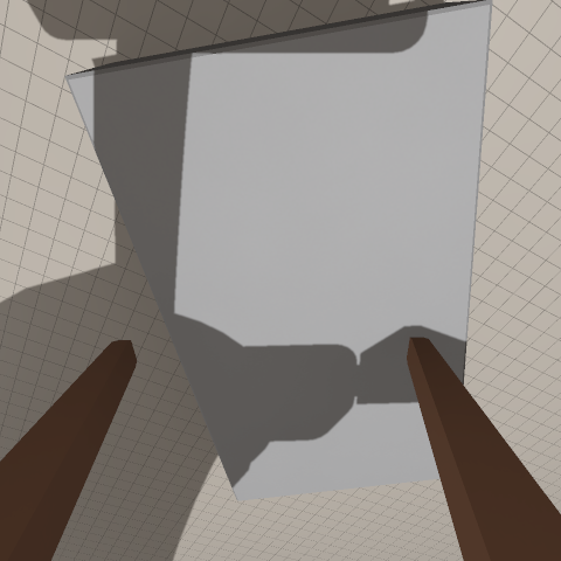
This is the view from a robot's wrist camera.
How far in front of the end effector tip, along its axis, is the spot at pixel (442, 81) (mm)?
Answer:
5 mm
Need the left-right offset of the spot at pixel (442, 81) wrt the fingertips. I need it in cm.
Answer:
right 3.9 cm
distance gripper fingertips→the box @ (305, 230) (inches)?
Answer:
1.5 in
